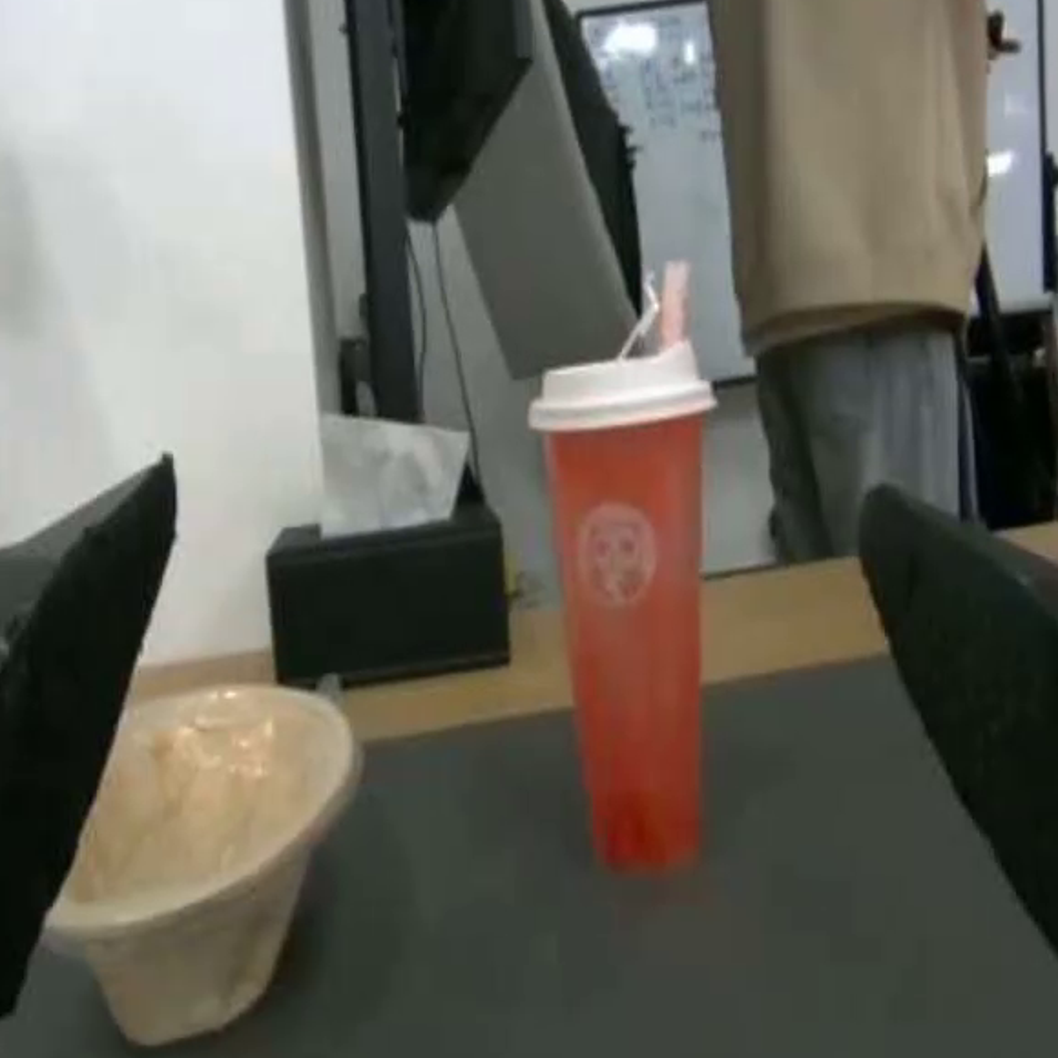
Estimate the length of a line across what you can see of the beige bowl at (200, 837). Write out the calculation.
Actual span ≈ 17.0 cm
Opposite edges: (118, 1026), (266, 689)
Span in pixels = √((266 − 118)² + (1026 − 689)²) = 368 px
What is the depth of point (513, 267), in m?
2.023
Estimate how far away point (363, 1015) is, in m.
0.361
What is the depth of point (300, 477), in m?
0.880
